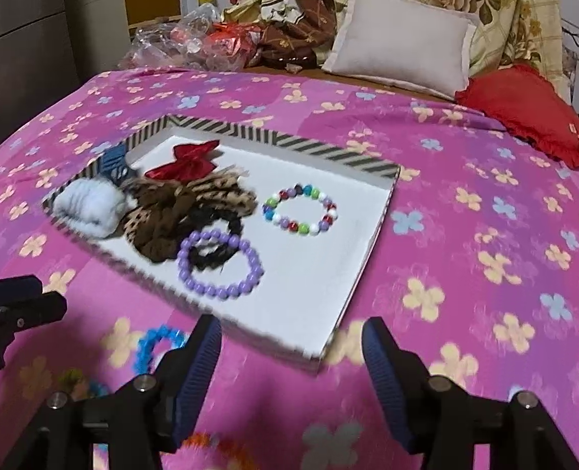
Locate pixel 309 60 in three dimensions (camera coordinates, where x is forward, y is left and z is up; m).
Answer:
(0.811, -0.058, 0.510)

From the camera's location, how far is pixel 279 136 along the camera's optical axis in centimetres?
35.5

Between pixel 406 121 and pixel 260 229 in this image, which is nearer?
pixel 260 229

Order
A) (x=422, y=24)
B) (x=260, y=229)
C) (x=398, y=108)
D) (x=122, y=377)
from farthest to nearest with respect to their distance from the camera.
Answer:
(x=422, y=24) > (x=398, y=108) > (x=260, y=229) > (x=122, y=377)

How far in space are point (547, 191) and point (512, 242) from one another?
186mm

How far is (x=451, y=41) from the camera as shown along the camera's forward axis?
0.690 metres

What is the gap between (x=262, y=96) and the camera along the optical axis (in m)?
0.551

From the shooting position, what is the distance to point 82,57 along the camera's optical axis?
1.297 meters

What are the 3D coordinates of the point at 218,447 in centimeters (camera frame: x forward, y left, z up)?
(15.5, 4.3, -13.0)

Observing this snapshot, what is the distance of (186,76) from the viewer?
2.296ft

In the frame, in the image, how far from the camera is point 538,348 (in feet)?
0.624

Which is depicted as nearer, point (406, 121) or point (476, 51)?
point (406, 121)

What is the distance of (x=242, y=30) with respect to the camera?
82.4cm

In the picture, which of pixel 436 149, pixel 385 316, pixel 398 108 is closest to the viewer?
pixel 385 316

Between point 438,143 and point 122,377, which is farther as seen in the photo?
point 438,143

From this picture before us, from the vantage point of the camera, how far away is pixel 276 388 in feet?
0.610

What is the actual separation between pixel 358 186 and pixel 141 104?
50.4 centimetres

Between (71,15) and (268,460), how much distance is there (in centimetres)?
208.6

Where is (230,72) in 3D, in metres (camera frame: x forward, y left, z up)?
(0.754, 0.158, 0.442)

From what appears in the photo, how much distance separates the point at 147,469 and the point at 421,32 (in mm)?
994

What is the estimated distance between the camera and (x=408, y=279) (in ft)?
0.817

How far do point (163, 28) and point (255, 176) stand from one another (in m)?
0.847

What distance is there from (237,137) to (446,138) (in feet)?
1.084
